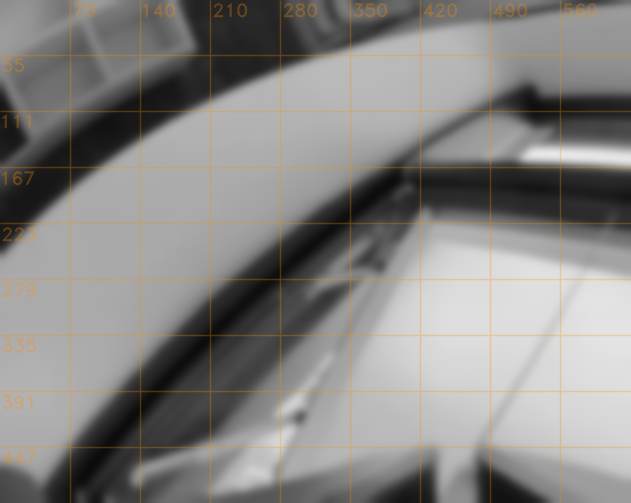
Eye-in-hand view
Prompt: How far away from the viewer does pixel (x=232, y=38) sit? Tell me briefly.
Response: The distance between the lens and pixel (x=232, y=38) is 1.561 m.

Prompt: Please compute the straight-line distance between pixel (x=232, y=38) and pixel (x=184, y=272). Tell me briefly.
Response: Pixel (x=232, y=38) and pixel (x=184, y=272) are 1.531 m apart.

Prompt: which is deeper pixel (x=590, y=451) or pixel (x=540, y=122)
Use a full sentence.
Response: As for pixel (x=590, y=451) and pixel (x=540, y=122), the farther away is pixel (x=540, y=122).

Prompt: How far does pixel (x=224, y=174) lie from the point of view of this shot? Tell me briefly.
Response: Pixel (x=224, y=174) lies at roughly 0.519 m from the camera.

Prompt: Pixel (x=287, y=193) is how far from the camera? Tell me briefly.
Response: The camera is separated from pixel (x=287, y=193) by 0.579 m.

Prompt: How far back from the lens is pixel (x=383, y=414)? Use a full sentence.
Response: The distance from the camera to pixel (x=383, y=414) comes out to 0.481 m.

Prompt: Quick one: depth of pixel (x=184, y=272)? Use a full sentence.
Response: From where the picture was taken, pixel (x=184, y=272) is about 0.510 m away.

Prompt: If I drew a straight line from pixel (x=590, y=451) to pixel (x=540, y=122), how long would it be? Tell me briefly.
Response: The distance separating pixel (x=590, y=451) and pixel (x=540, y=122) is roughly 1.082 m.

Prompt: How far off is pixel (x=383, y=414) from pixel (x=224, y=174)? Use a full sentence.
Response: Measured point to point, pixel (x=224, y=174) and pixel (x=383, y=414) are 0.460 m apart.

